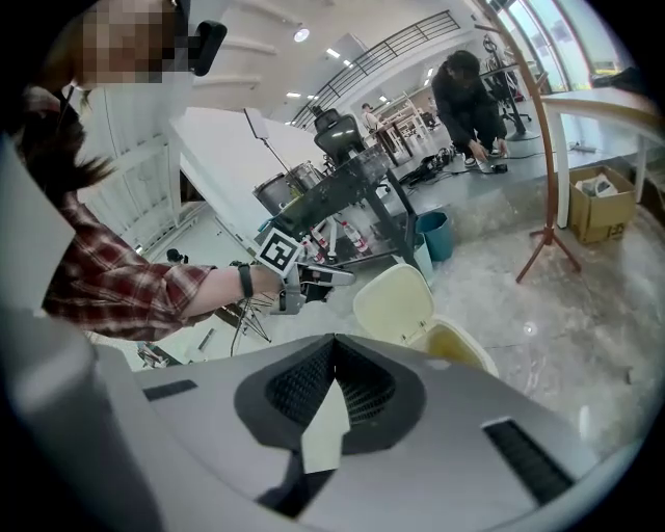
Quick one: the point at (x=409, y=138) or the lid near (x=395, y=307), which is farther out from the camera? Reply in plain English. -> That's the point at (x=409, y=138).
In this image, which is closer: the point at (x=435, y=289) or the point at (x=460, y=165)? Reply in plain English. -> The point at (x=435, y=289) is in front.
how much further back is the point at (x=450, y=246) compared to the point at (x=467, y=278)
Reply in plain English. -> Close to 151 millimetres.
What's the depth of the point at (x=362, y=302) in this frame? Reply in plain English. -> The camera is 369 millimetres from the point at (x=362, y=302).
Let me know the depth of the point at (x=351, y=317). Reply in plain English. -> Looks like 1192 millimetres.
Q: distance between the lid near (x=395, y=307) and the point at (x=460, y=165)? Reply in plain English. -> Looks like 1661 millimetres.
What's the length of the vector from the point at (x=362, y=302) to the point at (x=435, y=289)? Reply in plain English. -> Around 776 millimetres, point to point.
